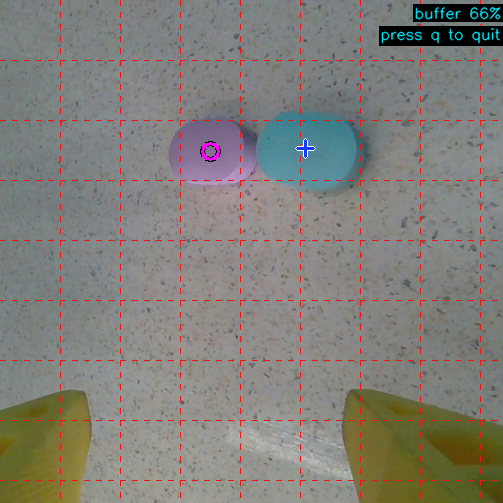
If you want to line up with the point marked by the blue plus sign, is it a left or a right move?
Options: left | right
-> right
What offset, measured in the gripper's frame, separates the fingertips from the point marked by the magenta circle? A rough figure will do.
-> left 0 cm / up 2 cm / forward 19 cm
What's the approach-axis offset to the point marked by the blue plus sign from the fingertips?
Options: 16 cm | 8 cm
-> 16 cm
